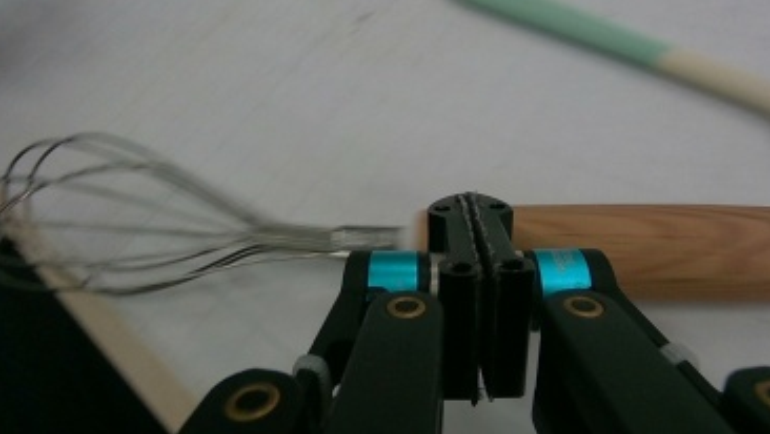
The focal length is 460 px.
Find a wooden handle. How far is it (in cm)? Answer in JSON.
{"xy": [686, 249], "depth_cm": 10.5}
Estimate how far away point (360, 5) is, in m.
0.223
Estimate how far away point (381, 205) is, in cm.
15.5
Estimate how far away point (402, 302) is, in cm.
6.9
